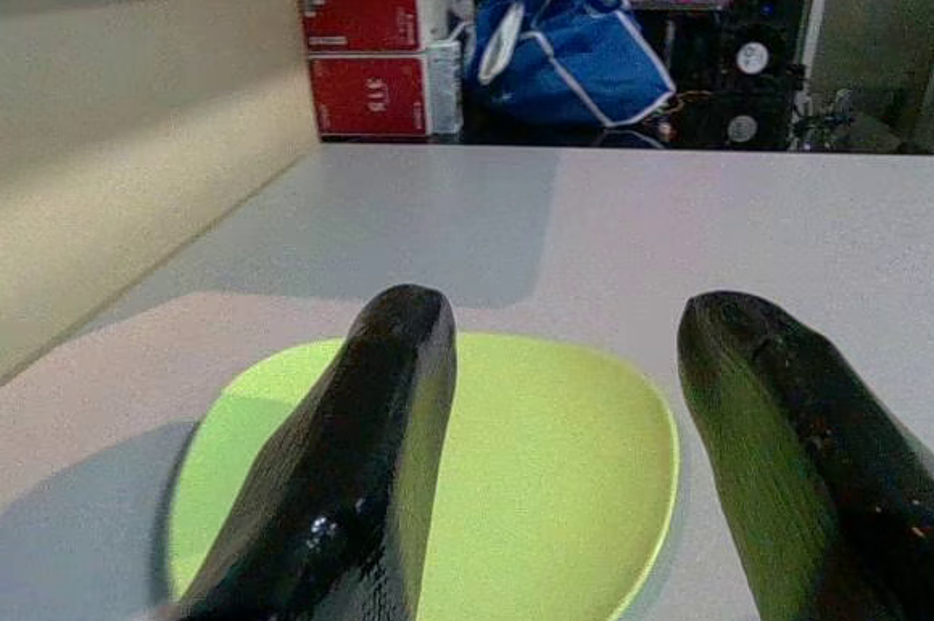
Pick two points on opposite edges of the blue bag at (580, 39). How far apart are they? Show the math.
Actual span ≈ 23.9 cm
Edge pixels: (477, 18), (655, 55)
Apparent span = √((655 - 477)² + (55 - 18)²) = 182 px
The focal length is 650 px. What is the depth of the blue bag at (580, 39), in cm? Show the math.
Depth = focal length · actual span / apparent span = 650 · 23.9 / 182 = 85.4 cm
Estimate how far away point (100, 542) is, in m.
0.265
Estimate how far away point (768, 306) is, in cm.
9.2
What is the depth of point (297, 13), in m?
0.777
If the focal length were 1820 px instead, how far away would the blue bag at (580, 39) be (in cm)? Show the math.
Depth = focal length · actual span / apparent span = 1820 · 23.9 / 182 = 239.0 cm
